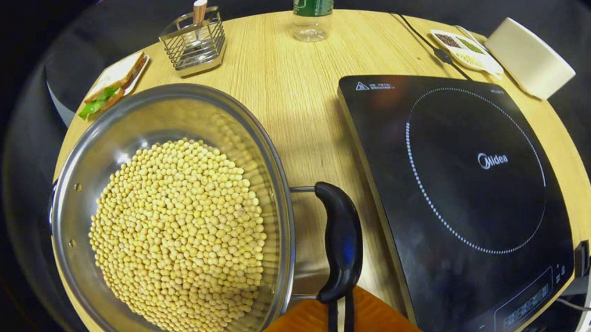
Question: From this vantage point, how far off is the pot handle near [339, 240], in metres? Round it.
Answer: 0.11 metres

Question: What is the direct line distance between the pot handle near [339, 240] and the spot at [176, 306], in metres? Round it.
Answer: 0.17 metres

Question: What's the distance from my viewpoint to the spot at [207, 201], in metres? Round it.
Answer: 0.18 metres

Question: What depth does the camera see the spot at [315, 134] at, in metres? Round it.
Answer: 0.22 metres

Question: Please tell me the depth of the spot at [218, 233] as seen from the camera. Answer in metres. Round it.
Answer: 0.17 metres

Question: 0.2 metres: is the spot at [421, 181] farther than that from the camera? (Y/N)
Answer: N

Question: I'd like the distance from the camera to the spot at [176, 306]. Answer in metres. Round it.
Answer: 0.14 metres

